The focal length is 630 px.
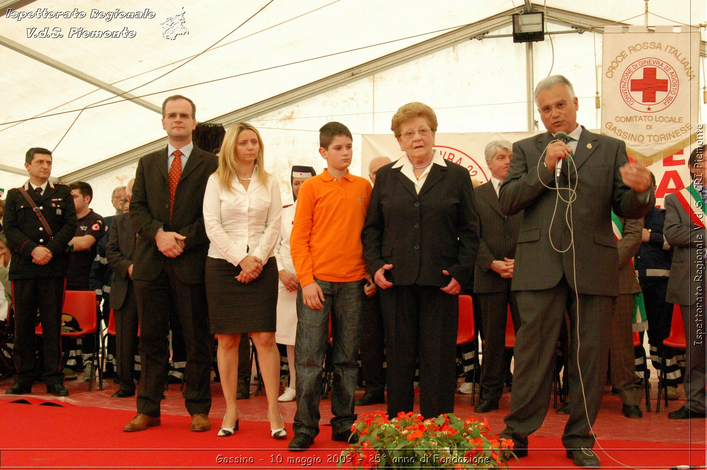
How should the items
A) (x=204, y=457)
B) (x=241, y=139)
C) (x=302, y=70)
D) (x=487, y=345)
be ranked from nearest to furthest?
(x=204, y=457) < (x=241, y=139) < (x=487, y=345) < (x=302, y=70)

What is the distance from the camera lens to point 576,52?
784 cm

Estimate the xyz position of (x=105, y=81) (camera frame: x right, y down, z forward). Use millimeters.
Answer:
(-2590, -1606, 6586)

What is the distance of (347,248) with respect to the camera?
136 inches

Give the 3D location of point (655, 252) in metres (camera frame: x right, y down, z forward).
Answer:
(2.51, 0.15, 5.24)

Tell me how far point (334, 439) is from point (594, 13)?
646 centimetres

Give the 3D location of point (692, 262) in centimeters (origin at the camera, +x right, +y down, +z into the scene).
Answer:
(230, 19, 427)

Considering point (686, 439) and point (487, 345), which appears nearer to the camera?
point (686, 439)

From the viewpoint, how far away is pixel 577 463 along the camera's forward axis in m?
2.96

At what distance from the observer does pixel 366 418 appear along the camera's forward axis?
2.57 meters

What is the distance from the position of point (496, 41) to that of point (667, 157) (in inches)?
122

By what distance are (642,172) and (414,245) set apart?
113cm

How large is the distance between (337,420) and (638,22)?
635cm

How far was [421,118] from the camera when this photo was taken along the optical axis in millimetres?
3332

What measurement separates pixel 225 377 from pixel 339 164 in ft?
4.64

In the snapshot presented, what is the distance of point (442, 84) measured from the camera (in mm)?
8195

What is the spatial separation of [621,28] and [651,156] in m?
1.12

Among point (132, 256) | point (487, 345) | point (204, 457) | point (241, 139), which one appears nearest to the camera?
point (204, 457)

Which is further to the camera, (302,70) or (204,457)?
(302,70)

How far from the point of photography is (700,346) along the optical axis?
4133 mm

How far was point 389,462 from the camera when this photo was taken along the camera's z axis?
2.28 metres

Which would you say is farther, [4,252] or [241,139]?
[4,252]

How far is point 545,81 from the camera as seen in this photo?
10.5ft
